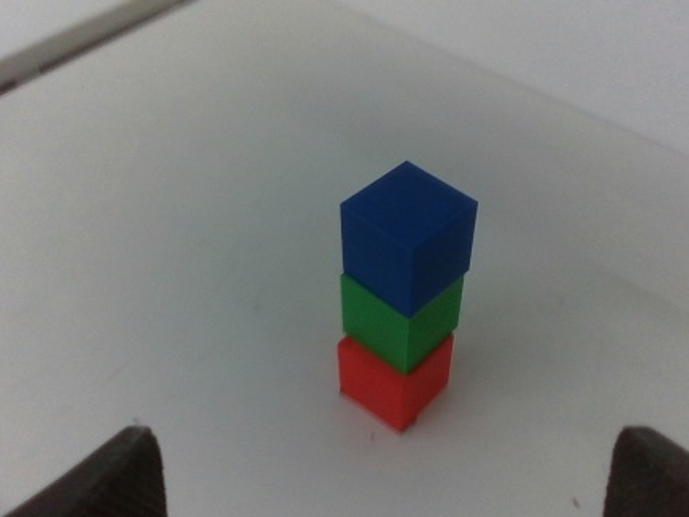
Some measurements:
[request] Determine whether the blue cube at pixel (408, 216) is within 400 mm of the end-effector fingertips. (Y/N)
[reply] Y
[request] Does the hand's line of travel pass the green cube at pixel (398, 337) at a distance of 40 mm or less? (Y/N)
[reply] N
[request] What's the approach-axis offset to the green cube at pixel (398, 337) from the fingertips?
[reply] 25.6 cm
